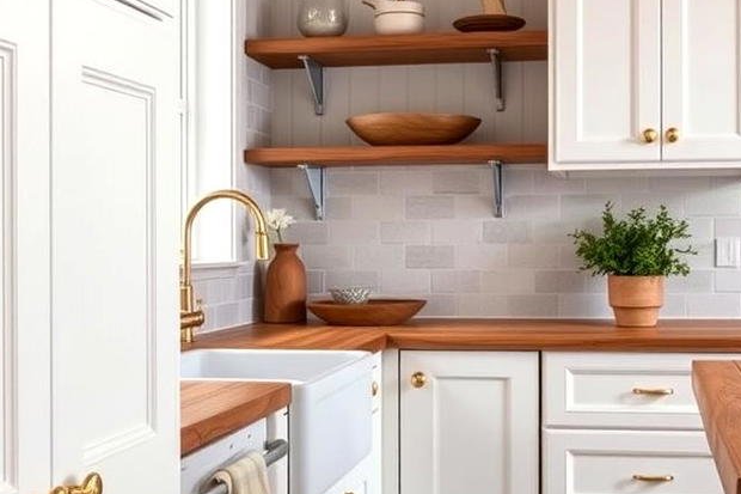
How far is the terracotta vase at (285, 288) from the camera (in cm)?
403.1
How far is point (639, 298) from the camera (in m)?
3.762
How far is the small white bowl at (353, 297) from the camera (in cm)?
400.4
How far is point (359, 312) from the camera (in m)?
3.857
